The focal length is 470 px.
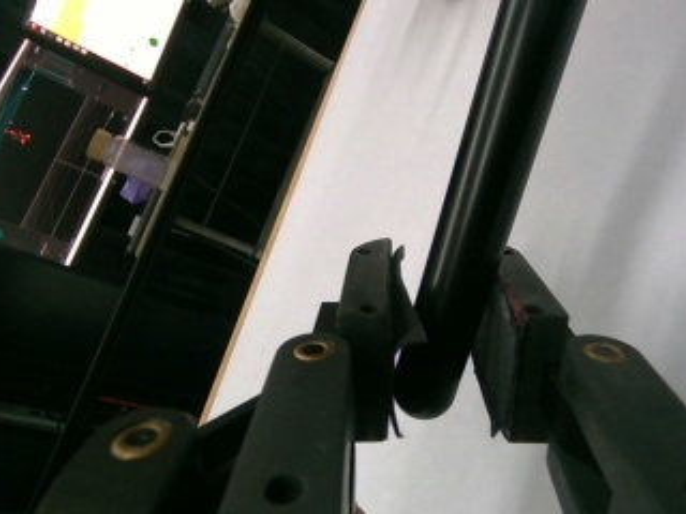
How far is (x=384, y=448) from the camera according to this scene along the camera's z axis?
18.0 centimetres

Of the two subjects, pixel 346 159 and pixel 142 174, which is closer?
pixel 346 159

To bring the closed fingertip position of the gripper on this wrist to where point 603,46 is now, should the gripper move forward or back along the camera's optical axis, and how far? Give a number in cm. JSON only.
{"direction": "forward", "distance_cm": 4.3}

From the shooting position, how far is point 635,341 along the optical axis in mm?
109

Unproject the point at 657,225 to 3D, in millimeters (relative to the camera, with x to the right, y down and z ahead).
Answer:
(83, -8, 115)

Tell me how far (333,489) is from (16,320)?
1.816m

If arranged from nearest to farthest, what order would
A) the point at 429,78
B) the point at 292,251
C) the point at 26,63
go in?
the point at 429,78 < the point at 292,251 < the point at 26,63

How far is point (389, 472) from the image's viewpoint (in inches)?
6.79

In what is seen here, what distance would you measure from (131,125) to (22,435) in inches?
43.23

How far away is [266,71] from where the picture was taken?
166.7 cm

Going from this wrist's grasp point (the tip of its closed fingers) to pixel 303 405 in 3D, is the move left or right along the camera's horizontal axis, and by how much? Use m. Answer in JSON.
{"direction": "left", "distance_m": 0.025}

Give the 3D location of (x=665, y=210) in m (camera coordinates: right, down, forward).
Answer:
(0.085, -0.012, 0.114)

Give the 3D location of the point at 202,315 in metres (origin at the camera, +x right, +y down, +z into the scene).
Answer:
(-0.458, 0.195, 1.583)

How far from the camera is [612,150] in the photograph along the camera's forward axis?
0.446 ft

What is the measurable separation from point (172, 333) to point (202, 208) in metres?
0.428

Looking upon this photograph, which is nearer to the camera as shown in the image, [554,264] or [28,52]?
[554,264]

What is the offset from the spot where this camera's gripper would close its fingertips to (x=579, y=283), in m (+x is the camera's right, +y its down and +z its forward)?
(0.048, 0.000, 0.017)

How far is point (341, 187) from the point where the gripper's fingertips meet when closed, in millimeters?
221

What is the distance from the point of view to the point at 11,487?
5.244 feet

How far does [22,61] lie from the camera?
1.389m

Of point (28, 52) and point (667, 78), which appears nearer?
point (667, 78)

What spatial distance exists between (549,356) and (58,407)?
79.43 inches

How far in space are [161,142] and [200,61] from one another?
0.347m

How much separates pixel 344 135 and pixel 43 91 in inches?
55.36

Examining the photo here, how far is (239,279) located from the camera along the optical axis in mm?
1777

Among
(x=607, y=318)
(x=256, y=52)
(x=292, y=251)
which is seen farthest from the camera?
(x=256, y=52)

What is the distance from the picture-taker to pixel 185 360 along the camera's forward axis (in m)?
1.673
